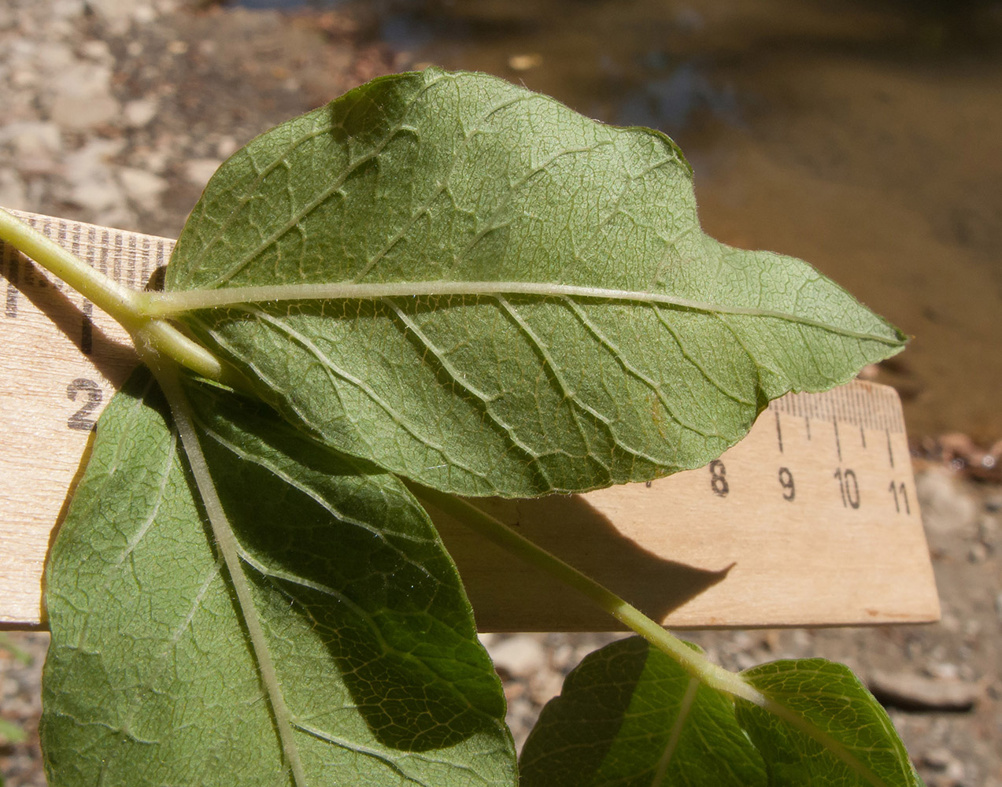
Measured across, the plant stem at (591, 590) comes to 0.2 cm.
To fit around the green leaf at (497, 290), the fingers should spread 4.1 cm.
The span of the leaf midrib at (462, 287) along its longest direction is 7.6 cm.
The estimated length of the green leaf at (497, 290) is 7.3 cm.
